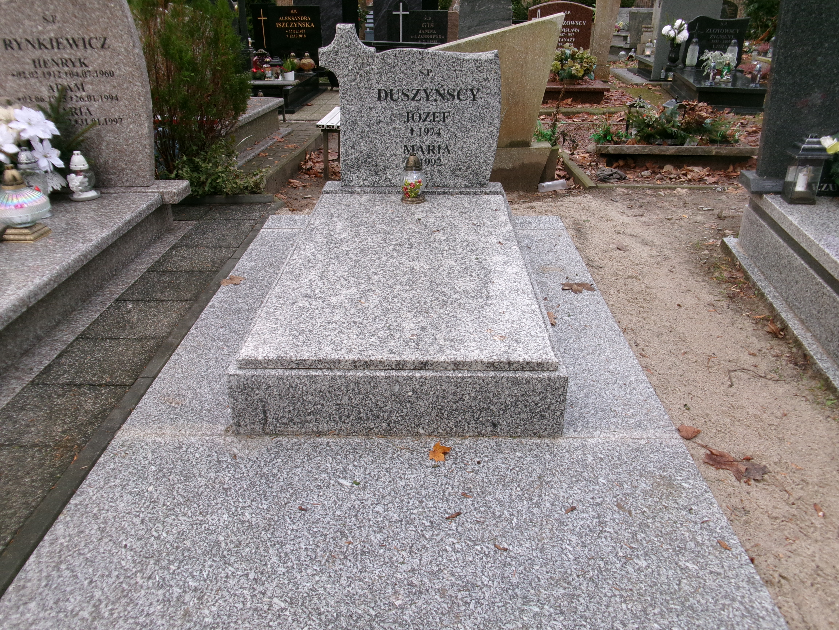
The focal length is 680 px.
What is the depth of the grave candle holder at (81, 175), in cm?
326.0
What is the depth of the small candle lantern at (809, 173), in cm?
279.0
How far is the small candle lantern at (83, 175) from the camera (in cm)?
326.0
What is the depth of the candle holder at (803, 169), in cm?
279.0
